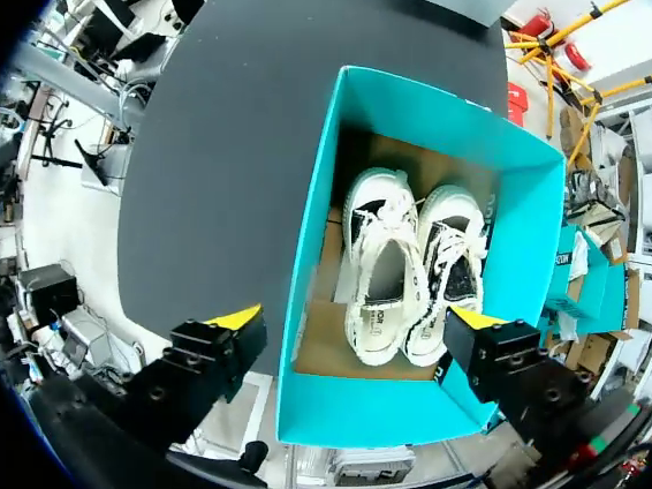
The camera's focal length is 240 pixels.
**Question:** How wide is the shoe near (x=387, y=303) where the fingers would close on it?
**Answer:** ~78mm

